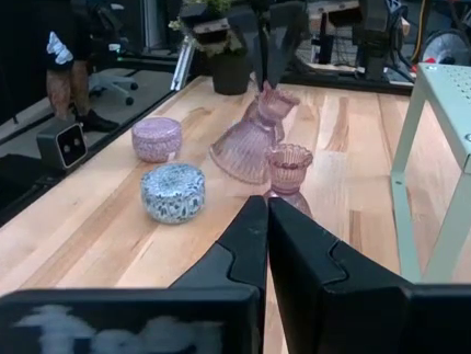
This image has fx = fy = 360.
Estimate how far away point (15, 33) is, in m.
2.69
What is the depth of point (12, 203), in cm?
37.0
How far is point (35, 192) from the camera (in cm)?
38.6
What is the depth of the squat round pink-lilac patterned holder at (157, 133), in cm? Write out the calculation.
Actual size ≈ 5.8 cm
Edges: (133, 140), (181, 140)
Size in pixels = 181 - 133 = 48 px
Distance from the camera = focal length * actual size / size in pixels = 360 * 5.8 / 48 = 43.5 cm
